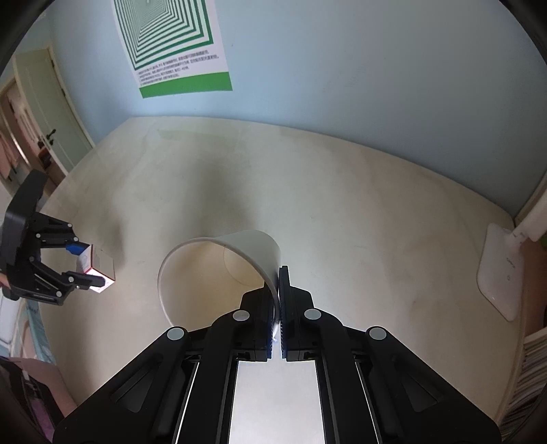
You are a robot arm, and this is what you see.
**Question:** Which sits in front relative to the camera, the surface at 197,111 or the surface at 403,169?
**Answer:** The surface at 403,169.

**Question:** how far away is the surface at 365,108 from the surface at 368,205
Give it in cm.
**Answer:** 17.4 centimeters.

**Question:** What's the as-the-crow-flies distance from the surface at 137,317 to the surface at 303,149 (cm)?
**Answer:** 37.1 centimeters.

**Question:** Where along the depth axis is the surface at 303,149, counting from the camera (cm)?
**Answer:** 35.6 centimeters.

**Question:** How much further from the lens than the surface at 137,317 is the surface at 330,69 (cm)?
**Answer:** 6.4 centimeters.

